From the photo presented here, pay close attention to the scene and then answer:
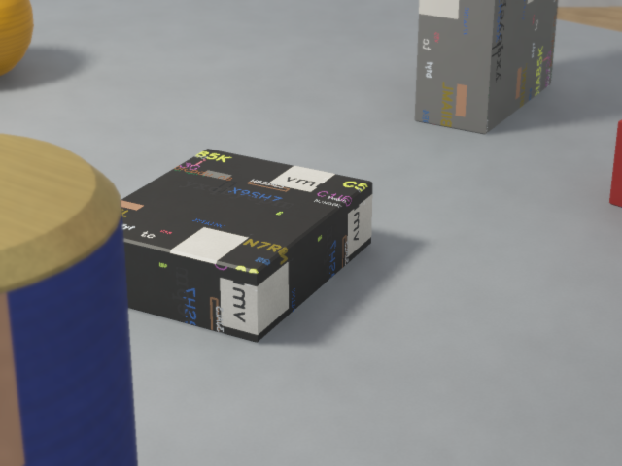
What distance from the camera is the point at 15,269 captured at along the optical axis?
19.1cm

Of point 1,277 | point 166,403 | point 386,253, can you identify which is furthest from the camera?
point 386,253

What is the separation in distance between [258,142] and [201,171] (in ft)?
0.346

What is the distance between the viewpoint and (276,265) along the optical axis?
412 mm

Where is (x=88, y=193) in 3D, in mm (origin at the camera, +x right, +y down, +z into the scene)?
(-37, -7, 211)

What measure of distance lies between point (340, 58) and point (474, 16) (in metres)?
0.140

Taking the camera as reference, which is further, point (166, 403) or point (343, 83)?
point (343, 83)

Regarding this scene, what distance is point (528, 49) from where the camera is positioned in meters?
0.613

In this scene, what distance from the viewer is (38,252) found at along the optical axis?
0.194 m

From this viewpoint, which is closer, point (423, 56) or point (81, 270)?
point (81, 270)

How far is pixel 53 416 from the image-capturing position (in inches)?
7.99

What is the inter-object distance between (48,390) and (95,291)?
0.017 meters

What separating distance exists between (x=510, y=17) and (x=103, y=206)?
405 millimetres

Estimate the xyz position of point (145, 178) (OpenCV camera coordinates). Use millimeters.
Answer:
(-70, -23, 539)

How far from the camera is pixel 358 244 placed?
0.468m

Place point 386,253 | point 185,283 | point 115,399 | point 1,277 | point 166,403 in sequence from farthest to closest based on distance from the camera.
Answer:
1. point 386,253
2. point 185,283
3. point 166,403
4. point 115,399
5. point 1,277

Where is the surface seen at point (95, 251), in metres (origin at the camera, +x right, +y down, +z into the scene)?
(-0.034, 0.003, 0.203)

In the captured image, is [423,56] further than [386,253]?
Yes

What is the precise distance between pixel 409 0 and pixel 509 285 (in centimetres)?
40.0

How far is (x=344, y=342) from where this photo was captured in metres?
0.412

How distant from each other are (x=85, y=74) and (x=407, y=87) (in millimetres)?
169

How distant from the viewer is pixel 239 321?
1.348ft

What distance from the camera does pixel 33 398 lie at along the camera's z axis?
199 mm
